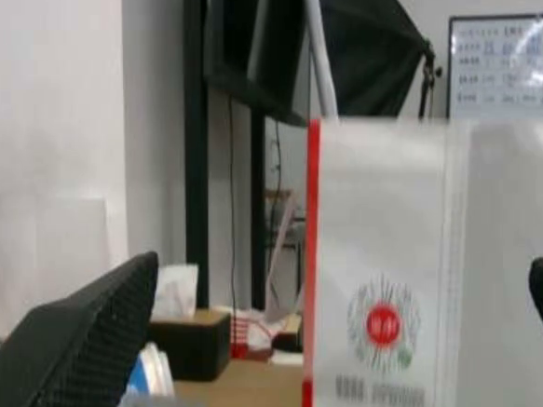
Input: Can you tell how far the spot at (341, 72) is from the camera?
A: 2.63 m
B: 0.33 m
C: 0.66 m
D: 1.32 m
Output: D
Input: The spot at (258, 199) — depth?
A: 0.42 m
B: 1.47 m
C: 2.76 m
D: 0.79 m
Output: B
Input: From where this photo was taken, how far away is the spot at (416, 385)?
A: 0.25 m
B: 0.54 m
Output: A
Input: At what distance from the camera does the spot at (488, 234) appear?
A: 0.44 m
B: 0.07 m
C: 0.13 m
D: 0.24 m
Output: D
